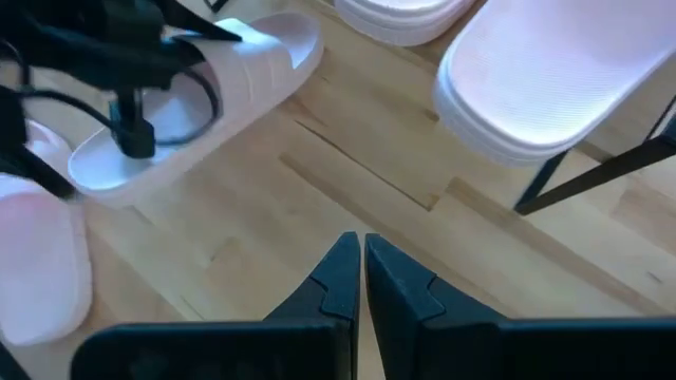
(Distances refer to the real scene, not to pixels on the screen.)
Point column 38, row 236 and point column 295, row 229 are 26.4 centimetres apart.
The depth at point column 153, row 120 is 25.4 centimetres.
Looking through the camera, point column 483, row 272 is about 30.4 centimetres away.
The camera sees point column 175, row 99 at a depth of 25.6 centimetres.
The range offset of point column 358, row 86 beyond point column 509, row 83 is 17.0 centimetres.
The distance from the camera to point column 295, row 229 is 33.6 centimetres.
The photo places point column 38, row 236 at a depth of 34.6 centimetres.
